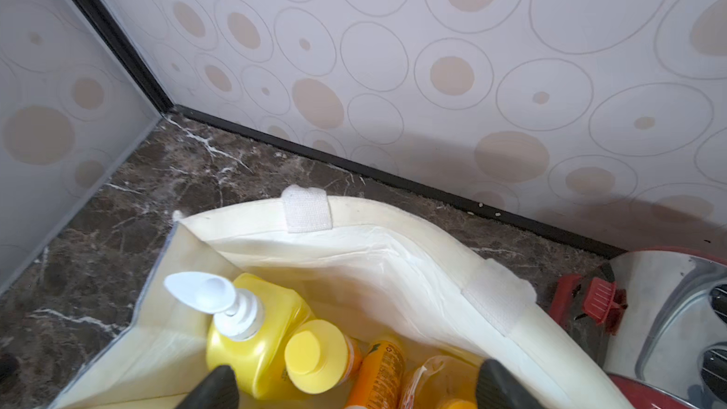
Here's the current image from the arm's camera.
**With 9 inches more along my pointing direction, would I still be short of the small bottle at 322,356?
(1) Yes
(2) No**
2

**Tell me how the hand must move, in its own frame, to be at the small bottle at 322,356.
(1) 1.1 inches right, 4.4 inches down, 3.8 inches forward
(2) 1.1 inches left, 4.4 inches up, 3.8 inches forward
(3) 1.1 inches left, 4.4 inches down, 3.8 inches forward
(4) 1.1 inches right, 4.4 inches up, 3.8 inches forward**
3

